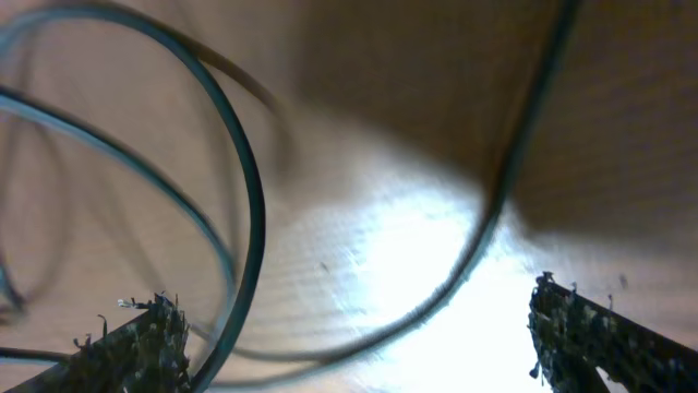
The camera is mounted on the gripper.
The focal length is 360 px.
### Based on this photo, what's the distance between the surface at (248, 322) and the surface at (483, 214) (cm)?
11.4 cm

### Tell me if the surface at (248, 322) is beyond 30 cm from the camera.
no

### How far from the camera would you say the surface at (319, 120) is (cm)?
12.5 cm

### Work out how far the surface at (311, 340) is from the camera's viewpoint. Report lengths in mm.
154 mm

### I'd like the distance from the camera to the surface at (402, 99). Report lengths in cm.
11.4 cm

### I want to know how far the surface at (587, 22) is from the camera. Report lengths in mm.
95 mm

